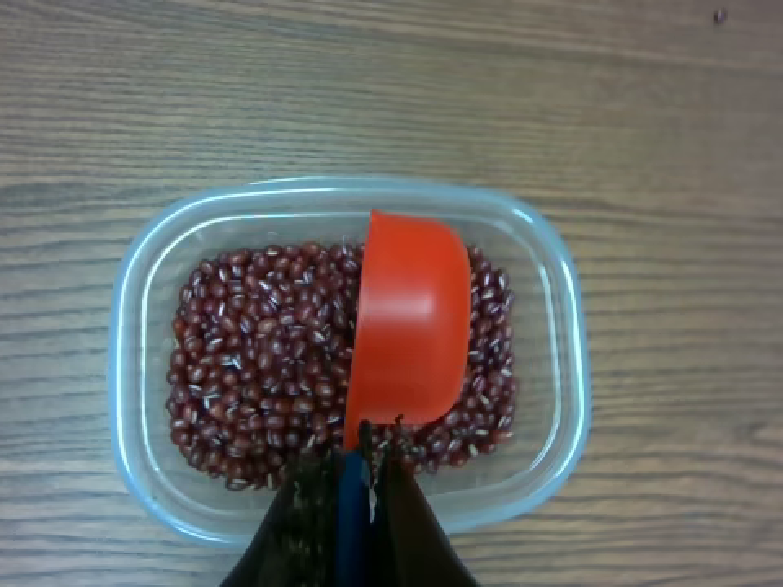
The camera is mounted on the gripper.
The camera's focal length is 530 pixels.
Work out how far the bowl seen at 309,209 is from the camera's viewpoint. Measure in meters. about 0.183 m
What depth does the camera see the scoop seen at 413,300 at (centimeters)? about 13.0 cm
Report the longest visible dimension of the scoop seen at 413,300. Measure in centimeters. about 5.3 cm
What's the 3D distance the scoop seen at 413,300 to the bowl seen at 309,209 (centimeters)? about 6.9 cm
